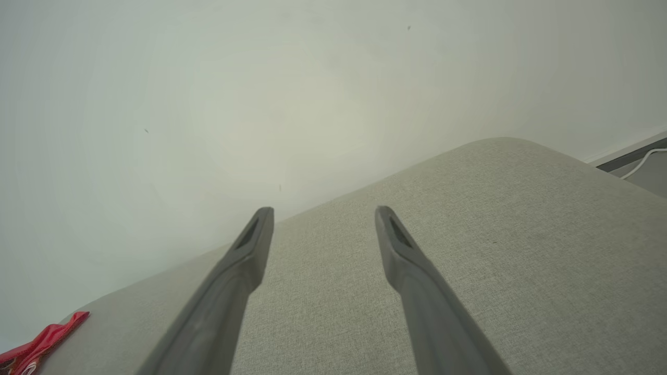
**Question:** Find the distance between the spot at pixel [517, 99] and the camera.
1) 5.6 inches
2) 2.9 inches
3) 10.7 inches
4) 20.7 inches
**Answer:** 4) 20.7 inches

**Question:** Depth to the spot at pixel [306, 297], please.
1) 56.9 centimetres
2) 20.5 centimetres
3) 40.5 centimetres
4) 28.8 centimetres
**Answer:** 4) 28.8 centimetres

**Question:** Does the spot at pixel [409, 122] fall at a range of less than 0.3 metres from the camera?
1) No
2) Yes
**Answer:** 1) No

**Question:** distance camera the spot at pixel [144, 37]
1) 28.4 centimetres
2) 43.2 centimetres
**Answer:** 2) 43.2 centimetres

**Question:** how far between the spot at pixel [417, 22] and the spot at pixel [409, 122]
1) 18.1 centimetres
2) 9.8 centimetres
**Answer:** 1) 18.1 centimetres

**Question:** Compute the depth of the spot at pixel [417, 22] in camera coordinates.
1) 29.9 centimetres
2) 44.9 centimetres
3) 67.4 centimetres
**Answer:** 2) 44.9 centimetres

